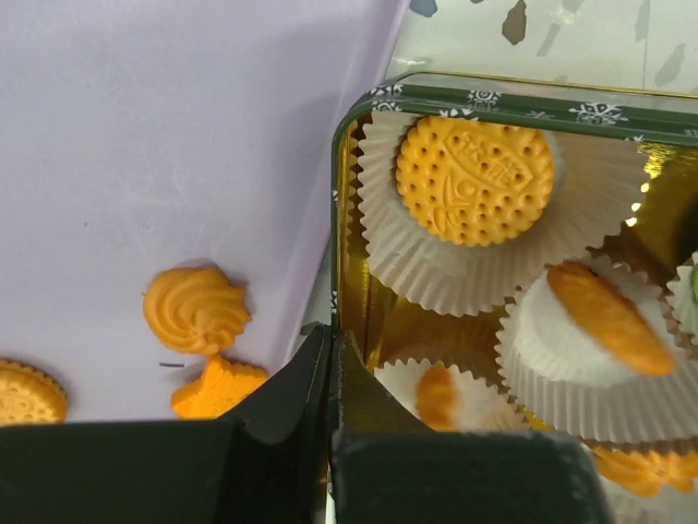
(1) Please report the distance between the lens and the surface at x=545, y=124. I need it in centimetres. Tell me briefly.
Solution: About 9.9 centimetres.
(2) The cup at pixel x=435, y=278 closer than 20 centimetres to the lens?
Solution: Yes
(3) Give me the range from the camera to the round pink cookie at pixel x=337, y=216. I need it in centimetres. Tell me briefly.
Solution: I can't spot any round pink cookie.
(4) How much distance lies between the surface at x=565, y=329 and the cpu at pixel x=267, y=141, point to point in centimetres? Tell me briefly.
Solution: I can't find the cpu in this picture.
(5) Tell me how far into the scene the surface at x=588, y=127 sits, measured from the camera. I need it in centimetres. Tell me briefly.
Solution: Roughly 9.7 centimetres.
